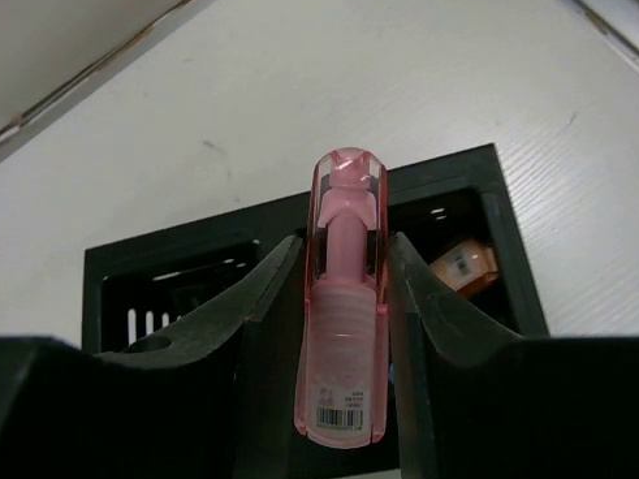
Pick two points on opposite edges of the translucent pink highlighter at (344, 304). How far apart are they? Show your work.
True size ≈ 8.0 cm
Edges: (338, 446), (351, 149)
Size in pixels = √((351 - 338)² + (446 - 149)²) = 297 px
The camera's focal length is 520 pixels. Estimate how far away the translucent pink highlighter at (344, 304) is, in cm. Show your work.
Depth = focal length × true size / size in pixels = 520 × 8.0 / 297 = 14.0 cm
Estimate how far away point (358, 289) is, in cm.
14.2
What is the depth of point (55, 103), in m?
0.46
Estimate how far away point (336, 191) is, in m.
0.14
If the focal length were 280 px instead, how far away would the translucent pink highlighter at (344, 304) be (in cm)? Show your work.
Depth = focal length × true size / size in pixels = 280 × 8.0 / 297 = 7.5 cm
